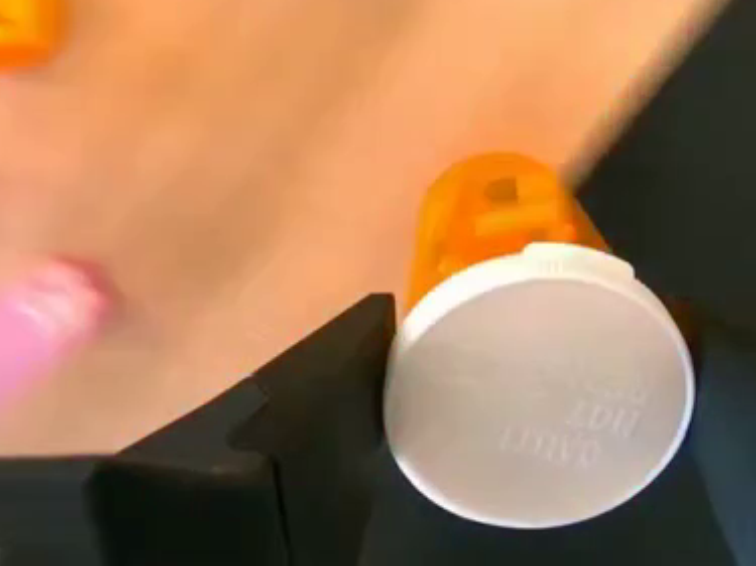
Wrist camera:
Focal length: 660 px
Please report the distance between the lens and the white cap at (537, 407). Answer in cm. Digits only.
8.8
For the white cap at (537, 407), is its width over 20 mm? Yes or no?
yes
